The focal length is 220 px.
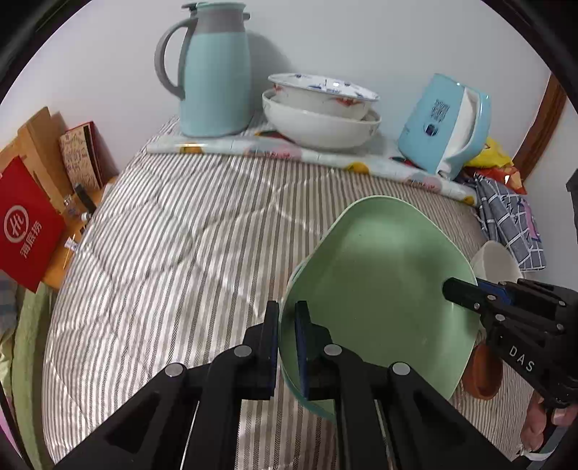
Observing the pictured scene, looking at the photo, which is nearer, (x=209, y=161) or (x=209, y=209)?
(x=209, y=209)

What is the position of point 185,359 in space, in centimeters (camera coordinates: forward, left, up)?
(15.4, 8.3, -8.9)

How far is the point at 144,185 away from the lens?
0.252 m

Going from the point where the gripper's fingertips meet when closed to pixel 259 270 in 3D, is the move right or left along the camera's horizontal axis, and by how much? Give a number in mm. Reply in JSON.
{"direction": "left", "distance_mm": 24}

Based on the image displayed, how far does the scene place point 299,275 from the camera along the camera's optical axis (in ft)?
0.391

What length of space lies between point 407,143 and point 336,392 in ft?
1.430

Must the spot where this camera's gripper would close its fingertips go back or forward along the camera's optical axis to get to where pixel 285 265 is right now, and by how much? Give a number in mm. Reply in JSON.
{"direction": "forward", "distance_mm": 82}

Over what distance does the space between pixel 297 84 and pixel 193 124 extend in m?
0.201

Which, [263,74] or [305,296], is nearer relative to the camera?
[305,296]

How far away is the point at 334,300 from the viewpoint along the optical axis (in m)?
0.136

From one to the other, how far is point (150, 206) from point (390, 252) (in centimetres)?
26.5

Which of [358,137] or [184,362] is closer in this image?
[184,362]

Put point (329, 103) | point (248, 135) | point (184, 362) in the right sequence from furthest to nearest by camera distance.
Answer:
point (248, 135)
point (329, 103)
point (184, 362)

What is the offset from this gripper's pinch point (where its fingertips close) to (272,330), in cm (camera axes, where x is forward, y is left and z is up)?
(-3.9, 0.5, 0.1)

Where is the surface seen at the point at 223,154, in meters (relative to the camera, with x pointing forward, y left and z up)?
(0.291, 0.090, 0.140)

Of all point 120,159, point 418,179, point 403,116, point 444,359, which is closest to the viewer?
point 444,359

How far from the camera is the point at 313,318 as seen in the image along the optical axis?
0.422 feet

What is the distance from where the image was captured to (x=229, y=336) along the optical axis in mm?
171

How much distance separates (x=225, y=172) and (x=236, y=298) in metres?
0.173

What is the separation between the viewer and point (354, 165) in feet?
0.961

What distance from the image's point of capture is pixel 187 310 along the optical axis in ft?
0.582

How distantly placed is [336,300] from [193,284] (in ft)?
0.426

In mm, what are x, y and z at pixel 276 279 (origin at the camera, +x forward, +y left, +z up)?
(205, 8, -26)

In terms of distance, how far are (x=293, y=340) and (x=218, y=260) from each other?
4.94 inches

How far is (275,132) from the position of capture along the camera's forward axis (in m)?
0.348

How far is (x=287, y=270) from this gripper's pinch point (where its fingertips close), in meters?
0.081

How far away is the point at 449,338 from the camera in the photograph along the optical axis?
12.5 cm
